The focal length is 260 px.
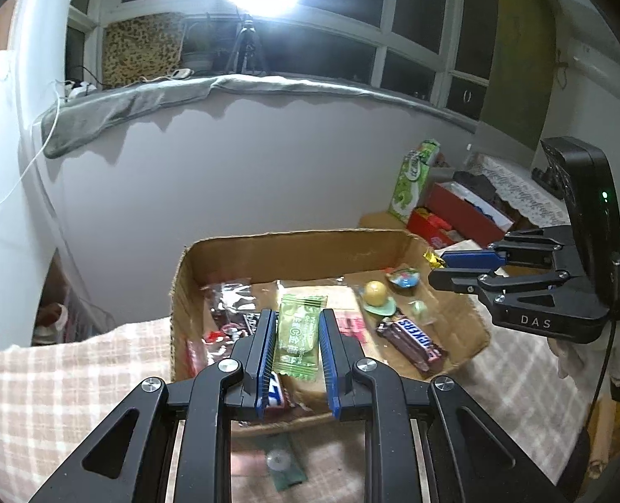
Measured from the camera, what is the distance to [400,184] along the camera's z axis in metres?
0.884

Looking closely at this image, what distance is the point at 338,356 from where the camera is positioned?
8.6cm

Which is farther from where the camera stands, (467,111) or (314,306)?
(467,111)

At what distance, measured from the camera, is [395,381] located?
0.070 metres

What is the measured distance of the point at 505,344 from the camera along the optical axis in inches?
9.80

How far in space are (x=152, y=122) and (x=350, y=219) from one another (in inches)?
27.12

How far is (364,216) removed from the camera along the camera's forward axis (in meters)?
0.919

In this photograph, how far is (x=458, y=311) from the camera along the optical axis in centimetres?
22.8

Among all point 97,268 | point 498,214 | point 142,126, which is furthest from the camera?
point 498,214

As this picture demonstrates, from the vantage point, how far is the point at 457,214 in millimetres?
756

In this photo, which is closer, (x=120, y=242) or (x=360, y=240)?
(x=360, y=240)

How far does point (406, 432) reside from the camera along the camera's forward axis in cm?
5.0

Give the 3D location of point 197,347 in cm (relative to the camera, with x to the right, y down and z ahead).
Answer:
(-8.6, 7.4, 17.4)

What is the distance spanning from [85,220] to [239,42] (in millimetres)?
588

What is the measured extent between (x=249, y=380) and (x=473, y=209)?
2.798 feet

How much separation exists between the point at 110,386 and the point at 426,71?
226.7 centimetres

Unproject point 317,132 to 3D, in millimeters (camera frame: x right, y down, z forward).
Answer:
(23, -310, 617)

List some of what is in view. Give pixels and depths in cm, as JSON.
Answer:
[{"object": "yellow ball candy", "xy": [375, 292], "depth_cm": 25.9}, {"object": "green candy packet", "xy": [298, 334], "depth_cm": 11.8}, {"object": "dark green sachet", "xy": [283, 462], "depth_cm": 14.2}, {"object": "red box", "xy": [459, 215], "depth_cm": 75.3}, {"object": "green carton", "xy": [414, 178], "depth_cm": 82.3}, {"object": "open cardboard box", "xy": [293, 240], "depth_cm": 25.8}]
